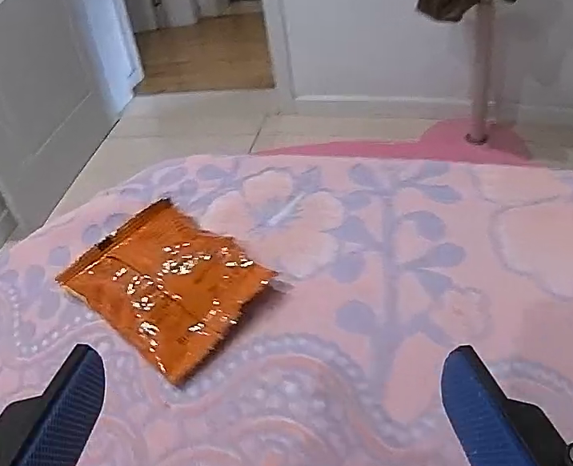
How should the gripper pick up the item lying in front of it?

Pinch it gently by its edges.

How far back from the lens is the point at (x=482, y=28)? (in m) Round it. Number only.

1.2

How far from the point at (x=266, y=195) is the point at (x=482, y=28)? (in m) Round it. Number only.

1.2

Give the depth of the point at (x=341, y=70) relative to the camera. (in m) Round it. Number only.

1.7

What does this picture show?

A shiny orange packet lies on a pink and lavender floral fabric between two dark gripper fingers, with a tiled floor, a doorway and a pink post on a pink base behind it.

Range to the point at (x=316, y=77)? (in m) Round it. Number only.

1.7

